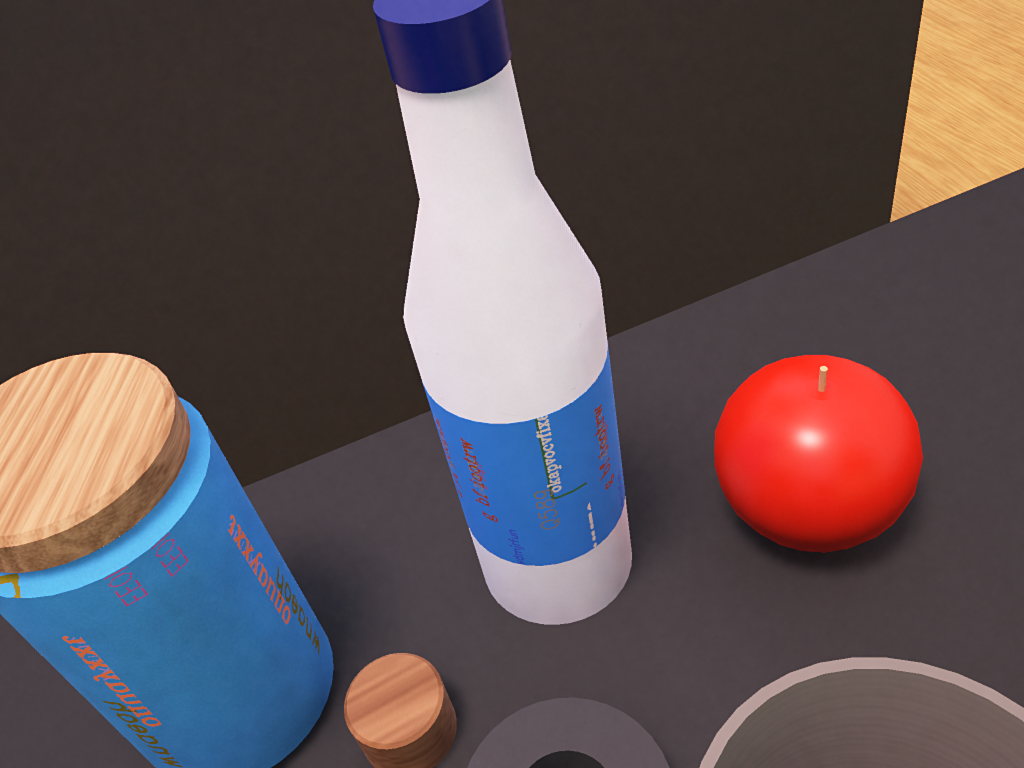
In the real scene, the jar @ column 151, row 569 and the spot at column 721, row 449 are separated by 0.200 metres, point to point.
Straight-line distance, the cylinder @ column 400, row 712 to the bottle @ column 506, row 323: 0.144 metres.
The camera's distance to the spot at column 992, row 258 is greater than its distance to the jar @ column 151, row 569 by 0.211 metres.
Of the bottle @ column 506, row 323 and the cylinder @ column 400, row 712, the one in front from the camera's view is the bottle.
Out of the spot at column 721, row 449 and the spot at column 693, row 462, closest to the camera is the spot at column 721, row 449.
